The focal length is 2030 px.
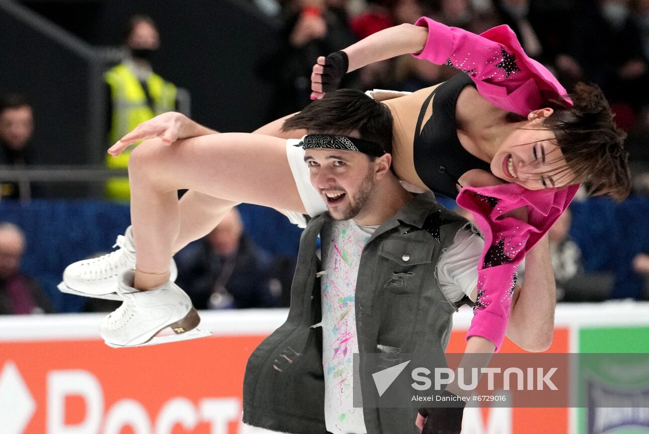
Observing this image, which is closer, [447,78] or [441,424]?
[441,424]

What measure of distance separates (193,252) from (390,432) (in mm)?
4801

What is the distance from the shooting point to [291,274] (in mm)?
10789

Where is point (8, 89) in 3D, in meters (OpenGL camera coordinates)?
(-2.17, 0.88, -13.97)

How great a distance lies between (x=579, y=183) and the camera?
554cm

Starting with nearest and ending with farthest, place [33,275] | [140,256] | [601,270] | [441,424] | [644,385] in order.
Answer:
[441,424], [140,256], [644,385], [33,275], [601,270]

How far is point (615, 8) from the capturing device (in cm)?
1708

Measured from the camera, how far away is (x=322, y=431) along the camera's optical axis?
6303mm

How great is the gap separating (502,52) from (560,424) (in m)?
3.60

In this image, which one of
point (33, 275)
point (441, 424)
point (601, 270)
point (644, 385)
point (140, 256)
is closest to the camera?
point (441, 424)

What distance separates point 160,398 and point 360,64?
301 cm

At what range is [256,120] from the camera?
609 inches

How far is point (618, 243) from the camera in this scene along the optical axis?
1295cm

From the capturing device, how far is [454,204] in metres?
12.4

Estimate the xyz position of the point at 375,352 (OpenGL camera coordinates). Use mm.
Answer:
(150, -400, -5976)

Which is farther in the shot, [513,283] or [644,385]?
[644,385]

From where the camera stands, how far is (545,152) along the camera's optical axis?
17.6ft

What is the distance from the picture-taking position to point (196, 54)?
1555 centimetres

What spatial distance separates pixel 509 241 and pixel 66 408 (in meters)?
3.16

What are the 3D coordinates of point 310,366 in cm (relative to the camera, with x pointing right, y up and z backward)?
(-4, -46, -625)

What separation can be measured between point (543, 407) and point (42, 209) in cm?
334

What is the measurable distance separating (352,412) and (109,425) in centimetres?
236
